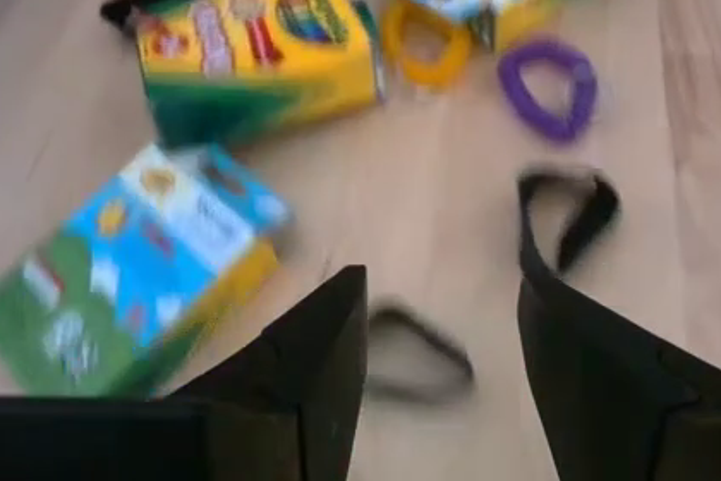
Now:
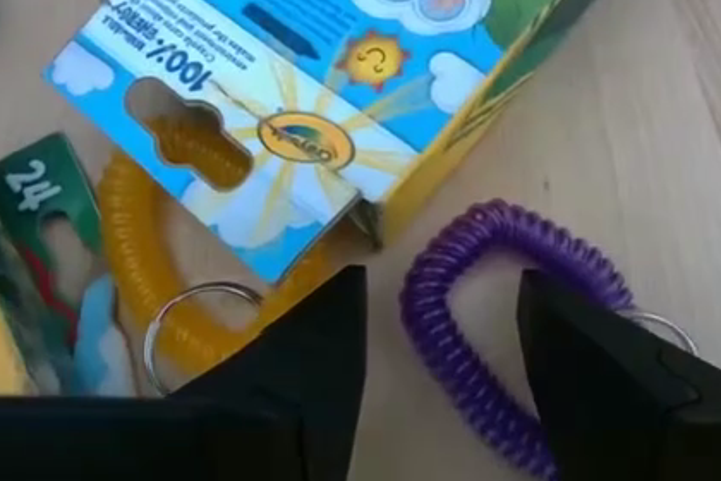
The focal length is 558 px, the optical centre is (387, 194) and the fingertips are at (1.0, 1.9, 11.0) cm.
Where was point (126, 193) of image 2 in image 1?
[394, 14]
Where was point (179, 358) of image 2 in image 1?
[409, 74]
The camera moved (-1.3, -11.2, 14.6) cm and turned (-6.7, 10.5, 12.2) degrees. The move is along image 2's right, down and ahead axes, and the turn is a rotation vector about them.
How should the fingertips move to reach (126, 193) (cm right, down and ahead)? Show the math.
In image 1: (394, 14)
Lens distortion: small
Corrected for the turn = (394, 14) rotated by (6.7, -10.5, -12.2) degrees = (241, -52)
Shift in y = -52 - 193 = -245 px
Pixels from centre = -52 - 194 = -246 px
Depth = (focal length * move down - pixels from centre * move ahead) / shift = (558 * (-11.2) - (-246) * 14.6) / (-245) = (-6249.6 - (-3591.6)) / (-245) = -2658 / (-245) = 10.8 cm
Right of the camera = (x - centre x) * depth / focal length = (126 - 387) * 10.8 / 558 = -5.1 cm
Down from the camera = (y - centre y) * depth / focal length = (193 - 194) * 10.8 / 558 = 0.0 cm
Offset = (right, down, depth) - fingertips = (-5.1, 0.0, 10.8) - (1.0, 1.9, 11.0) = (-6.1, -1.9, -0.2) cm
If I closed now, would that point be between the fingertips? no
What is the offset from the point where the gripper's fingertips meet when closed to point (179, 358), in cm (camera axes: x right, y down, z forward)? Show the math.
In image 1: (409, 74)
Lens distortion: small
Corrected for the turn = (409, 74) rotated by (6.7, -10.5, -12.2) degrees = (271, 11)
Shift in y = 11 - 358 = -347 px
Pixels from centre = 11 - 194 = -183 px
Depth = (focal length * move down - pixels from centre * move ahead) / shift = (558 * (-11.2) - (-183) * 14.6) / (-347) = (-6249.6 - (-2671.8)) / (-347) = -3577.8 / (-347) = 10.3 cm
Right of the camera = (x - centre x) * depth / focal length = (179 - 387) * 10.3 / 558 = -3.8 cm
Down from the camera = (y - centre y) * depth / focal length = (358 - 194) * 10.3 / 558 = 3.0 cm
Offset = (right, down, depth) - fingertips = (-3.8, 3.0, 10.3) - (1.0, 1.9, 11.0) = (-4.8, 1.1, -0.7) cm
If I closed now, would that point be between the fingertips? maybe
